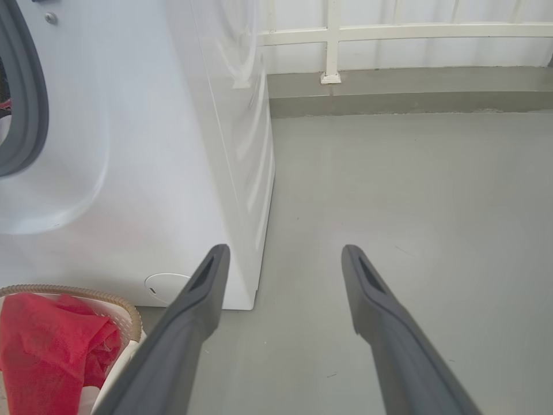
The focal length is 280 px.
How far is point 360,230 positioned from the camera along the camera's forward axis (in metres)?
0.640

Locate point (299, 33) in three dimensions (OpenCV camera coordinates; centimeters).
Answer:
(8.1, -61.6, 104.2)

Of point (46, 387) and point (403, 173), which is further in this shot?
point (403, 173)

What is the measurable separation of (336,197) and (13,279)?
2.255ft

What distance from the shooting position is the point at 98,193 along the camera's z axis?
12.40 inches

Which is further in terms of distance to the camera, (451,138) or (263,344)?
(451,138)

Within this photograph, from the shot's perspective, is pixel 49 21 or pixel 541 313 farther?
pixel 541 313

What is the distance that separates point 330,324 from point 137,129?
414 mm

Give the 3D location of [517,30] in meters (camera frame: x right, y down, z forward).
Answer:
(0.818, -0.603, 0.964)

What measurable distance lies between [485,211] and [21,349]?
0.885m

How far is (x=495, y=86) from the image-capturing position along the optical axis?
0.993 m

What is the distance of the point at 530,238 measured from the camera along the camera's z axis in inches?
22.83

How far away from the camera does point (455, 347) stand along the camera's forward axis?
43.0 centimetres

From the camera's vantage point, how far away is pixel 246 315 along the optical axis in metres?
0.502

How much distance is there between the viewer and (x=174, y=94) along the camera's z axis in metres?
0.236

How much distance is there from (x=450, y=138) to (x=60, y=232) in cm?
102.8

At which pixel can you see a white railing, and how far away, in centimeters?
(425,32), 100.7 centimeters

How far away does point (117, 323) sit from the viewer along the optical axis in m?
0.404
